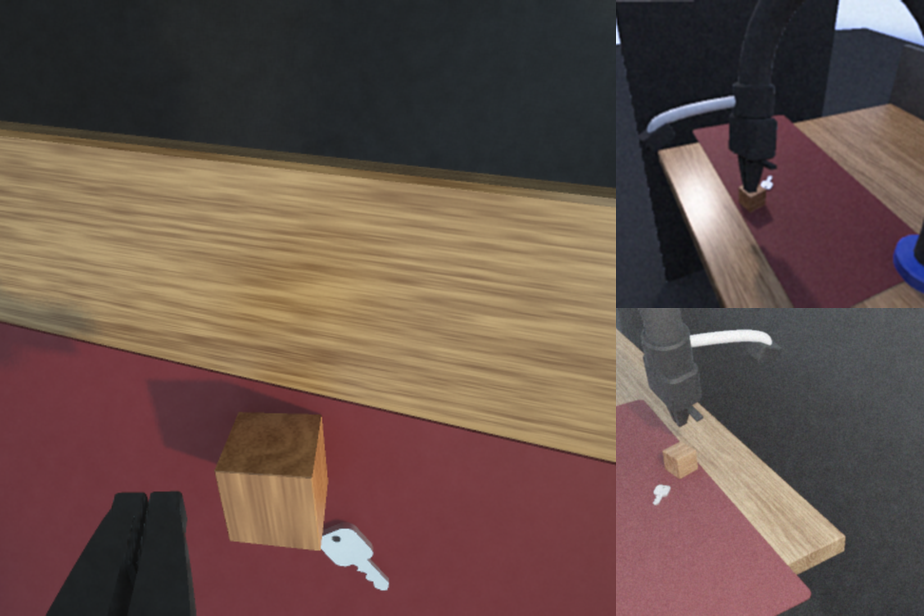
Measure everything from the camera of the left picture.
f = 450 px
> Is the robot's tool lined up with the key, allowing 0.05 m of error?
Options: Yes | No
No
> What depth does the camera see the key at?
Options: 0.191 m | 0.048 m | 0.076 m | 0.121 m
0.191 m
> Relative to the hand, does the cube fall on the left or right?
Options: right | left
right
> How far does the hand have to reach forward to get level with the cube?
0.015 m.
